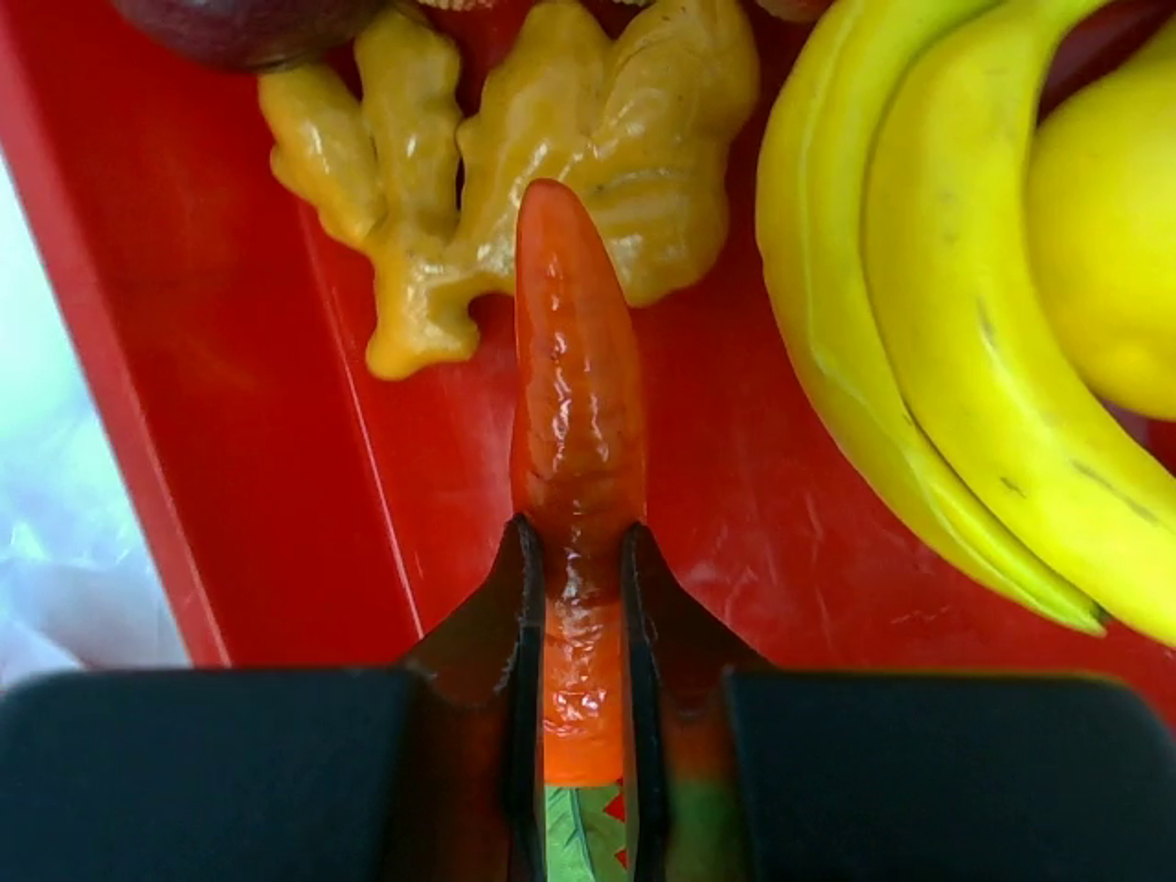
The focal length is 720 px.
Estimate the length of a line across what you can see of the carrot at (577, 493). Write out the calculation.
Actual span ≈ 11.5 cm
Opposite edges: (577, 199), (577, 785)
Apparent span = 785 - 199 = 586 px
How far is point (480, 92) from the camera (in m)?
0.188
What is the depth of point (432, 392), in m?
0.224
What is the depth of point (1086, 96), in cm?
13.2
